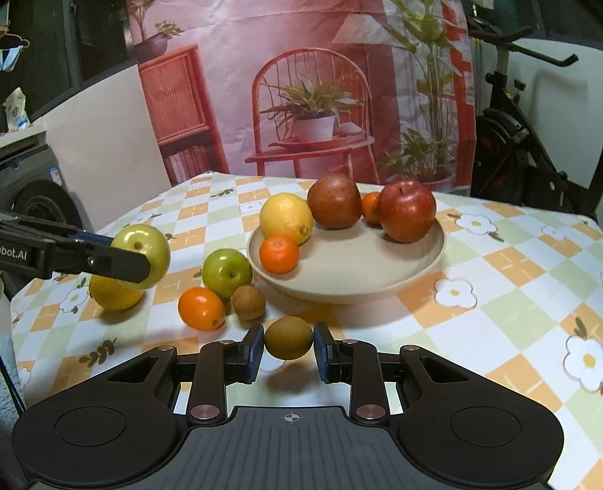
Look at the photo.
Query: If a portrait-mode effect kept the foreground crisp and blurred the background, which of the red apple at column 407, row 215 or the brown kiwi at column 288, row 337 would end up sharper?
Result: The brown kiwi.
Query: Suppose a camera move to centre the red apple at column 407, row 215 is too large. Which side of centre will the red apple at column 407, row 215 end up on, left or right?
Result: Left.
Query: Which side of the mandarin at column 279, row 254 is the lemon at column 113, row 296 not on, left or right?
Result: Right.
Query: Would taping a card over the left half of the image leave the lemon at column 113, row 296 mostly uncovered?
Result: No.
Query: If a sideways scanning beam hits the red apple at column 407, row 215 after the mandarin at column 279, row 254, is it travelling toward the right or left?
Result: Right.
